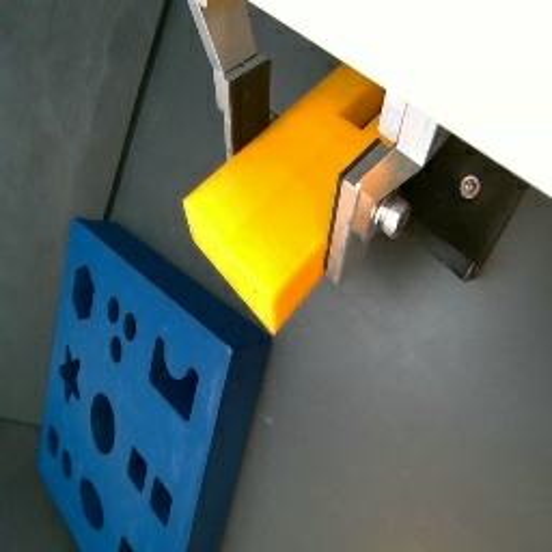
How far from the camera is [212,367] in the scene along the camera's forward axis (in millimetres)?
237

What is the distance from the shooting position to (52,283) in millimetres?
403

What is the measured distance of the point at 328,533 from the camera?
0.794ft

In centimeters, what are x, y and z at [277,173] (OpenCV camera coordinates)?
(0.3, -3.5, 15.1)

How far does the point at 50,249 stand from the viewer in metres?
0.389

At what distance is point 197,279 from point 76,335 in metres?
0.137

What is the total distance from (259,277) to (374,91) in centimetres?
11.5

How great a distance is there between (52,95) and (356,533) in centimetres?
40.3

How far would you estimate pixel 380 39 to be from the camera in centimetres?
7.3

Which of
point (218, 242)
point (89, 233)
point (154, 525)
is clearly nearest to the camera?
point (218, 242)

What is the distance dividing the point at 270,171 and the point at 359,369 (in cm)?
12.8

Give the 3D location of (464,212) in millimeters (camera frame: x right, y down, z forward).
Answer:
(109, -28, 188)

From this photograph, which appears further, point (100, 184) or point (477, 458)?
point (100, 184)

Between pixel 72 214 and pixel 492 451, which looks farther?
pixel 72 214

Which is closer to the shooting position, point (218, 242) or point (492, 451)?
point (218, 242)

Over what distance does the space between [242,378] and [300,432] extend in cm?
5.4

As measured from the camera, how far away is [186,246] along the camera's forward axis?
0.322 meters

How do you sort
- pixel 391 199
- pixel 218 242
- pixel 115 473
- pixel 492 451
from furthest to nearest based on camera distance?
pixel 115 473, pixel 492 451, pixel 218 242, pixel 391 199

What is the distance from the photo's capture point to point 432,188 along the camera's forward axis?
0.645ft

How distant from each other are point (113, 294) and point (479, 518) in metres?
0.298

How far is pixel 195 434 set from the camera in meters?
0.246

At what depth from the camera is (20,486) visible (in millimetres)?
412

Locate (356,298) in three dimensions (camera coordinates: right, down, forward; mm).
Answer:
(59, 10, 230)
